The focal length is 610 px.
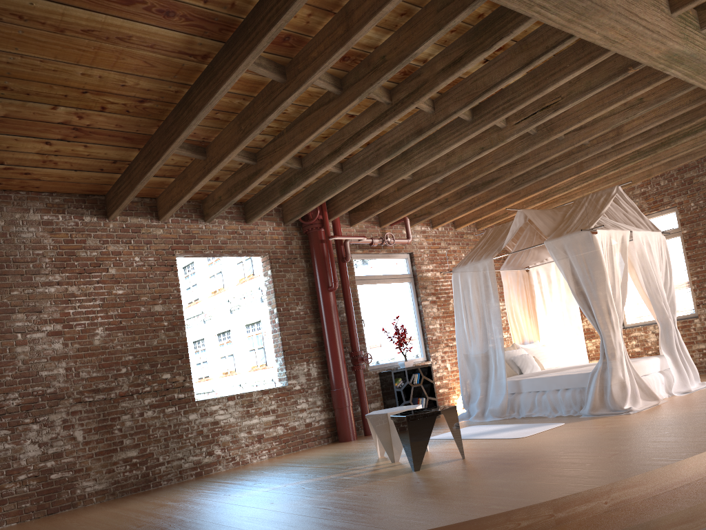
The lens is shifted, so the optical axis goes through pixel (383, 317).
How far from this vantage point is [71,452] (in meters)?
6.34

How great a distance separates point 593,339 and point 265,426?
6191mm

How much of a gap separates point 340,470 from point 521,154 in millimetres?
4391

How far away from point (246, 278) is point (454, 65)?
26362 millimetres

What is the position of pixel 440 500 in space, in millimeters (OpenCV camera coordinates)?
(395, 1236, 4112)

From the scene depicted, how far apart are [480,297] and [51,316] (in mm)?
5158

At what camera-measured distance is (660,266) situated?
26.1 feet

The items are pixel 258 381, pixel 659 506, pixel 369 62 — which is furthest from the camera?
pixel 258 381

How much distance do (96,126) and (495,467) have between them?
4556 mm

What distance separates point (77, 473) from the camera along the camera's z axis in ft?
20.8

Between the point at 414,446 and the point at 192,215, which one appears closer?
the point at 414,446

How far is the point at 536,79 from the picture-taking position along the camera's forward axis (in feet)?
19.5

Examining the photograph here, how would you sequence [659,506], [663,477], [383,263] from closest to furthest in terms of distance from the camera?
1. [659,506]
2. [663,477]
3. [383,263]

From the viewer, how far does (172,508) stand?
5.44m

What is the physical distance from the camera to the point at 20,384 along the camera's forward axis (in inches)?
242

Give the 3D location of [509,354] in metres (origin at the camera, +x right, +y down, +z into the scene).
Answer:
(1.83, 0.53, 8.80)

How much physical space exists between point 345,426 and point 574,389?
3038mm

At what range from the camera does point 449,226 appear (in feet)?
35.0

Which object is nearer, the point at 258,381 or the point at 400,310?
the point at 400,310

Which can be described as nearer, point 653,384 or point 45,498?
point 45,498

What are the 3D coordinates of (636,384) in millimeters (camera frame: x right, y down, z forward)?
(2853, 748, 6858)

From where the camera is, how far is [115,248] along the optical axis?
696cm

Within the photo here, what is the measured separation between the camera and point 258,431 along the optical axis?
25.4 ft
